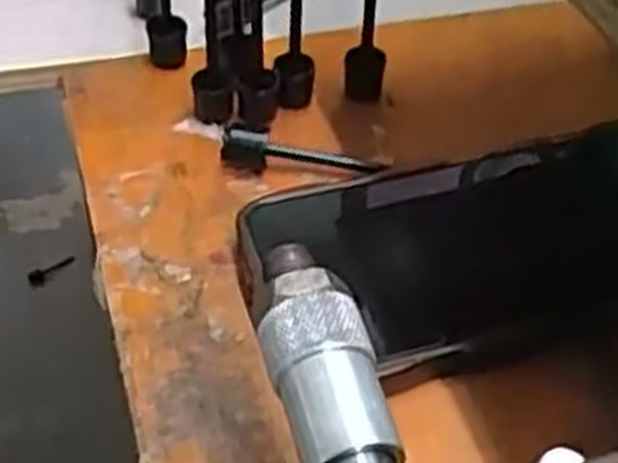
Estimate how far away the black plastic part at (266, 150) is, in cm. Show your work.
Edge pixels: (221, 134), (384, 170)
Real size ≈ 5.8 cm
Apparent size = sqrt((384 - 221)^2 + (170 - 134)^2) = 167 px
Focal length ≈ 1050 px
Depth = focal length * real size / apparent size = 1050 * 5.8 / 167 = 36.5 cm
